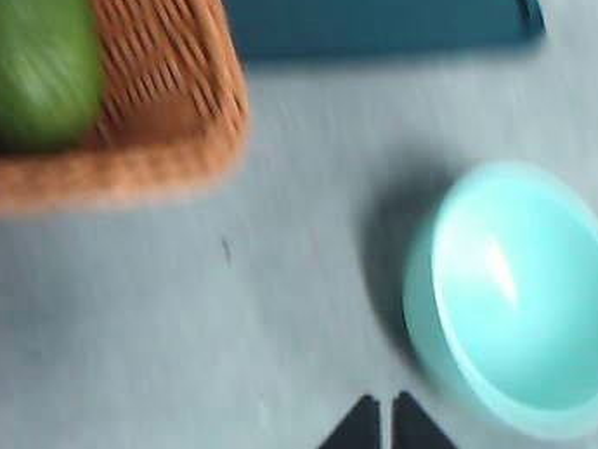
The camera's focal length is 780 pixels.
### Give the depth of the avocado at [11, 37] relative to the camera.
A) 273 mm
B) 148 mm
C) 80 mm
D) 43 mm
A

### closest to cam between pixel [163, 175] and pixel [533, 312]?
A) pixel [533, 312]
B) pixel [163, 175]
B

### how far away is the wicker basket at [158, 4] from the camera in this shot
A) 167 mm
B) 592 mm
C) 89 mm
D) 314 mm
D

